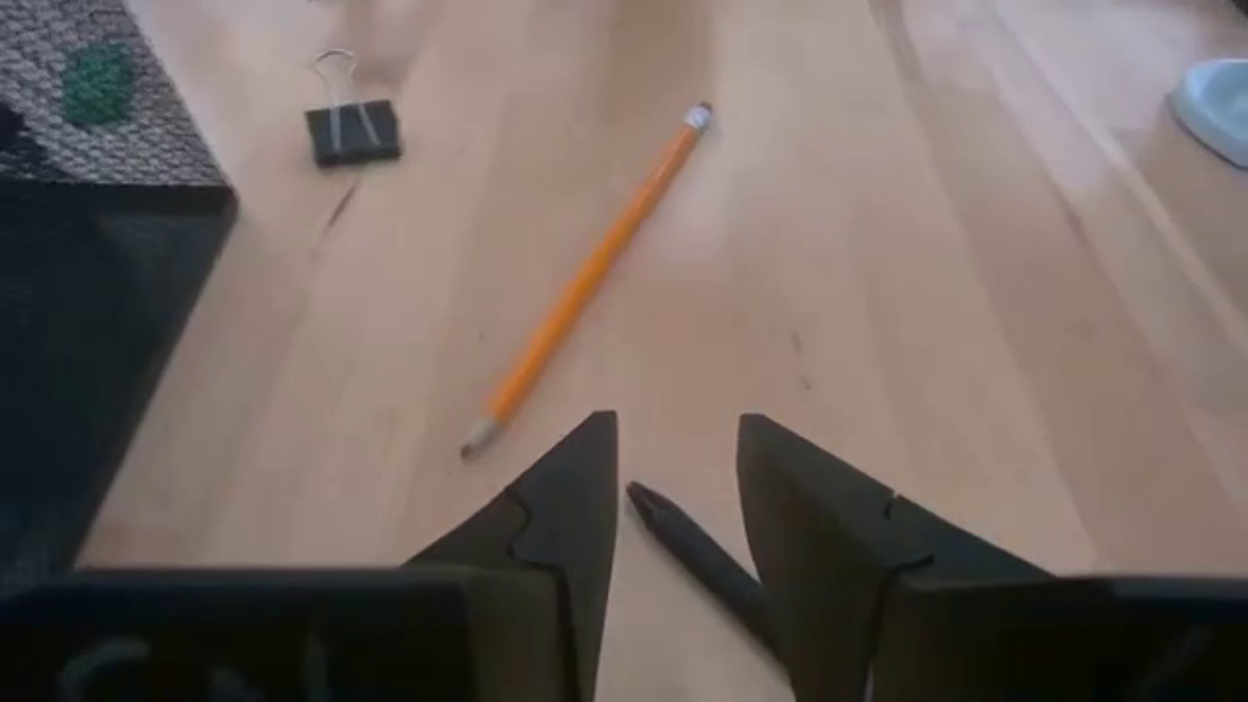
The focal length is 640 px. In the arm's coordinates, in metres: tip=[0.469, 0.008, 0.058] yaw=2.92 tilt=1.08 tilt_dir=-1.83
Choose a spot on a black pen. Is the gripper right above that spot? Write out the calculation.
Black pen: at (697, 556)
Where the gripper would land: (647, 589)
Gap right in the picture ~ 0.013 m
Gap up in the picture ~ 0.008 m
Picture right, in the arm's axes = (cos(yaw), sin(yaw)) = (cos(2.92), sin(2.92)) = (-0.976, 0.220)
Picture up, in the arm's axes = (-sin(yaw), cos(yaw)) = (-0.220, -0.976)
Move = gap right * picture right + gap up * picture up = 0.013 * (-0.976, 0.220) + 0.008 * (-0.220, -0.976) = (-0.014, -0.005) m
Goal = tip + move = (0.469, 0.008) + (-0.014, -0.005) = (0.455, 0.003) m
Length of the move = sqrt((-0.014)**2 + (-0.005)**2) = 0.015 m
Lined up (within 0.02 m)? 0.015 < 0.02, so yes
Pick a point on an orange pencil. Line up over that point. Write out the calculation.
Orange pencil: at (584, 283)
Where the gripper would land: (647, 589)
Gap right in the picture ~ -0.019 m
Gap up in the picture ~ 0.099 m
Picture right, in the arm's axes = (cos(yaw), sin(yaw)) = (cos(2.92), sin(2.92)) = (-0.976, 0.220)
Picture up, in the arm's axes = (-sin(yaw), cos(yaw)) = (-0.220, -0.976)
Move = gap right * picture right + gap up * picture up = -0.019 * (-0.976, 0.220) + 0.099 * (-0.220, -0.976) = (-0.003, -0.101) m
Goal = tip + move = (0.469, 0.008) + (-0.003, -0.101) = (0.466, -0.093) m
Length of the move = sqrt((-0.003)**2 + (-0.101)**2) = 0.101 m
Lined up already (within 0.02 m)? 0.101 >= 0.02, so no
